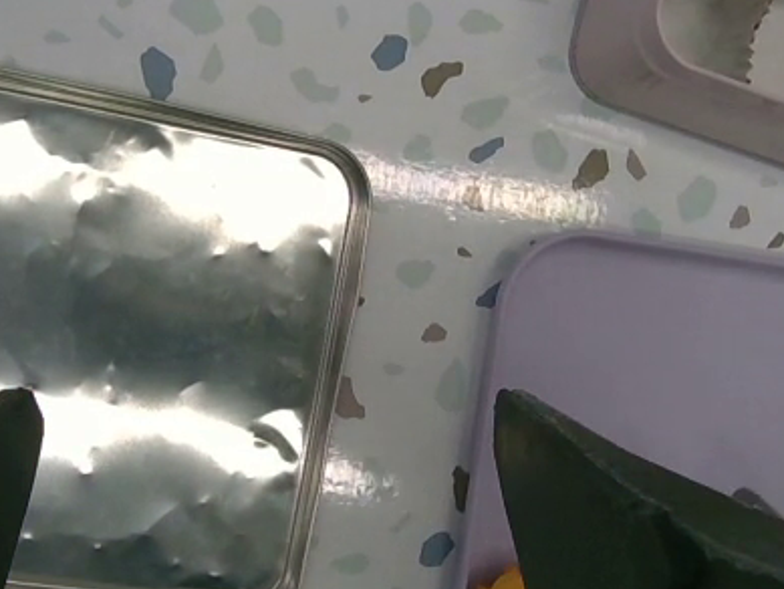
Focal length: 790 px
- fingertips to the lavender tray at (x=766, y=374) along approach axis: 108mm.
- the lavender tray at (x=766, y=374) left-right offset: 205mm right.
